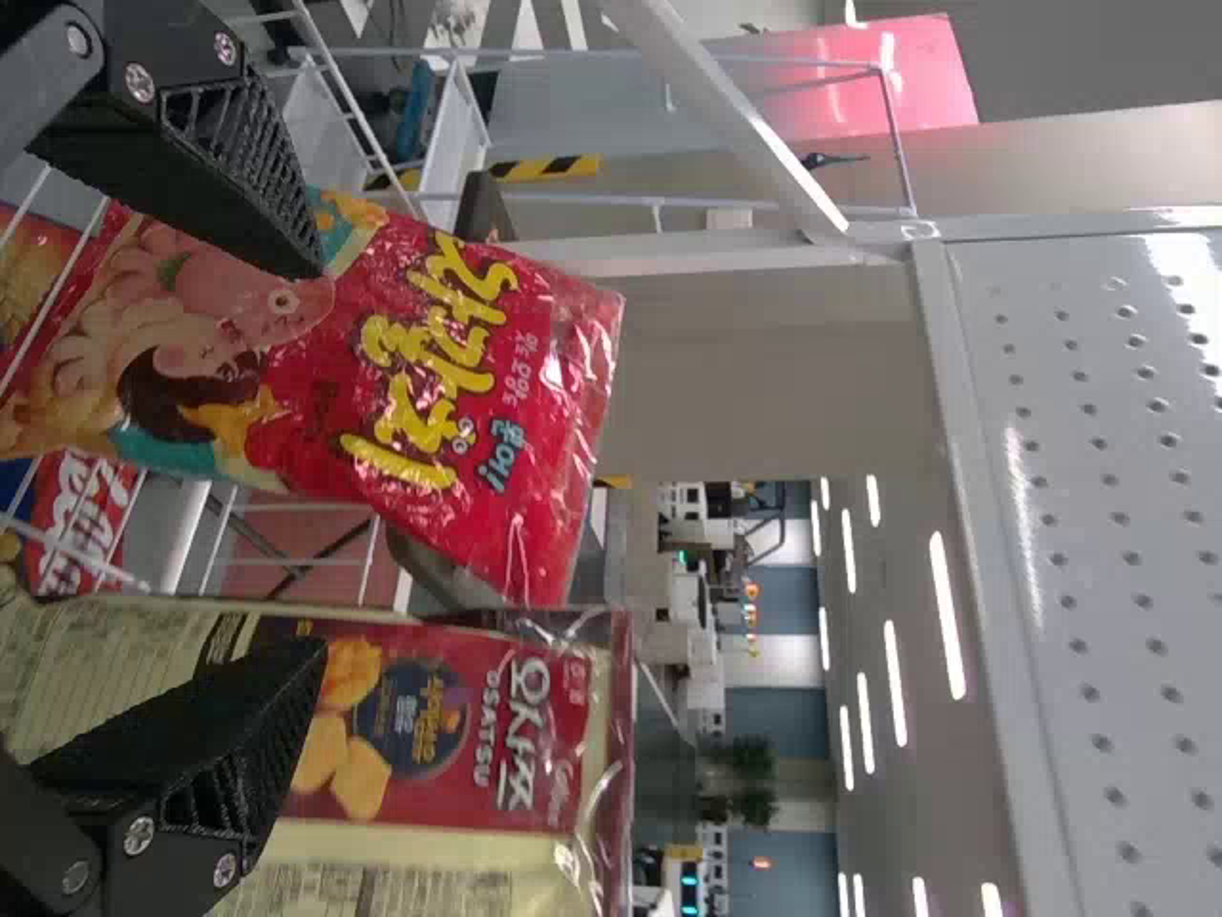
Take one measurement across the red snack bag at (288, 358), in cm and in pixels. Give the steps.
Physical size ≈ 22.3 cm
Opposite edges: (62, 295), (595, 445)
Size in the image = √((595 − 62)² + (445 − 295)²) = 554 px
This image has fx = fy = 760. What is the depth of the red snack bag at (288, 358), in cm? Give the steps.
Depth = focal length × physical size ÷ size in the image = 760 × 22.3 ÷ 554 = 30.6 cm
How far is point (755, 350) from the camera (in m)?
1.88
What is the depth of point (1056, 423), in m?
0.30
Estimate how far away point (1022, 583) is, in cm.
27.5
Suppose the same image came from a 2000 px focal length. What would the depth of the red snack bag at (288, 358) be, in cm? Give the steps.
Depth = focal length × physical size ÷ size in the image = 2000 × 22.3 ÷ 554 = 80.5 cm
